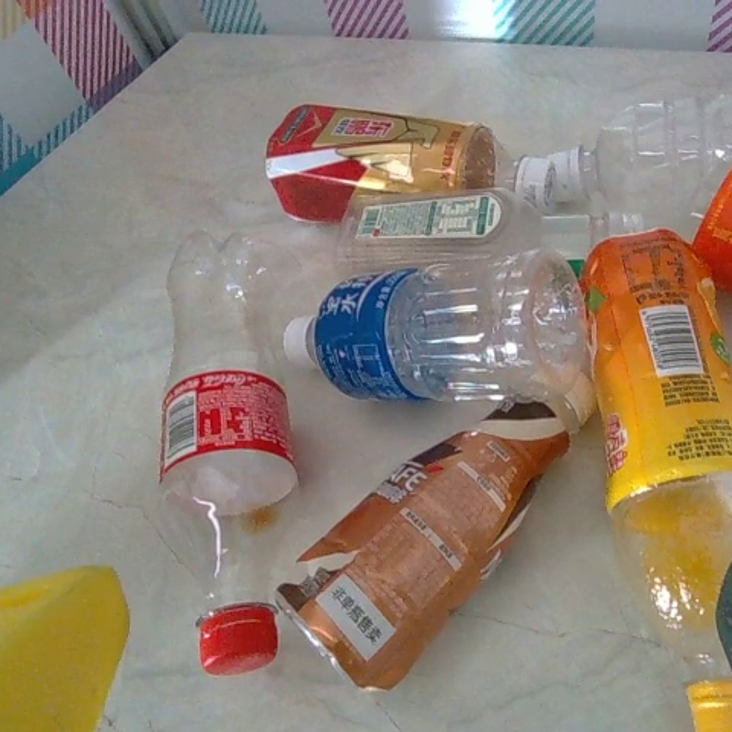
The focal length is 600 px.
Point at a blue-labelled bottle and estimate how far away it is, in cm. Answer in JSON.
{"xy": [491, 328], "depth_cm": 24.4}
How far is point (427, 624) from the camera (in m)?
0.218
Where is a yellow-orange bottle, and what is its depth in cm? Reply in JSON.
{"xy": [696, 487], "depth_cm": 20.9}
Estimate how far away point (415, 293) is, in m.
0.267
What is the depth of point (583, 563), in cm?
25.9
